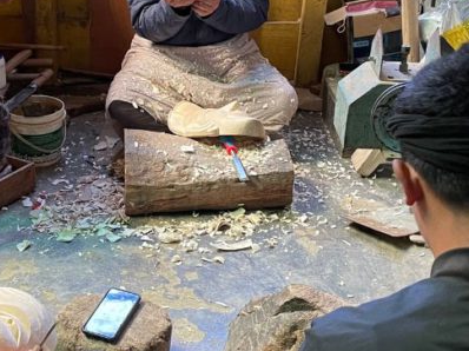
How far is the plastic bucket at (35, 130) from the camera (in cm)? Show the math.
Edges: (39, 94), (39, 165)
True size ≈ 31.8 cm
Apparent size = 165 - 94 = 71 px
Focal length ≈ 820 px
Depth = focal length × true size / apparent size = 820 × 31.8 / 71 = 367.3 cm
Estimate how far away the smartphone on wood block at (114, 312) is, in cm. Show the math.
Edges: (127, 290), (96, 339)
True size ≈ 17.2 cm
Apparent size = √((127 - 96)² + (339 - 290)²) = 58 px
Depth = focal length × true size / apparent size = 820 × 17.2 / 58 = 243.2 cm
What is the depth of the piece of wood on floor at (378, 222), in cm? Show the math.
Edges: (346, 213), (417, 226)
True size ≈ 29.2 cm
Apparent size = √((417 - 346)² + (226 - 213)²) = 72 px
Depth = focal length × true size / apparent size = 820 × 29.2 / 72 = 332.6 cm
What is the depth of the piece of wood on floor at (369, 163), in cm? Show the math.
Edges: (350, 161), (390, 161)
True size ≈ 17.8 cm
Apparent size = 390 - 350 = 40 px
Depth = focal length × true size / apparent size = 820 × 17.8 / 40 = 364.9 cm
